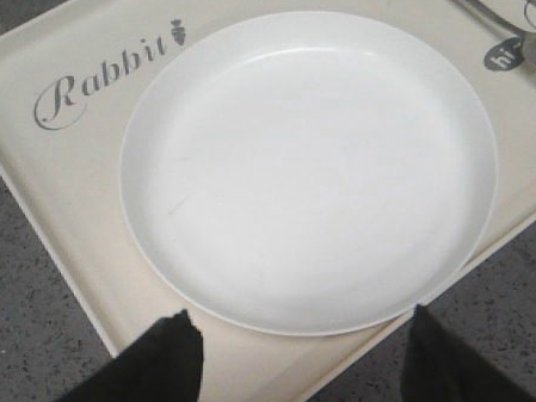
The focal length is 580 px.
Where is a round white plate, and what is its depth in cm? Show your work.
Position in the image: (309, 158)
Edges: (121, 173), (496, 173)
Size in the image = 496 - 121 = 375 px
Physical size ≈ 18.2 cm
Distance from the camera = focal length · physical size / size in the image = 580 · 18.2 / 375 = 28.1 cm
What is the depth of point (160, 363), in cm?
10.1
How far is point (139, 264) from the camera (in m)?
0.284
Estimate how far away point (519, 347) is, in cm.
26.0
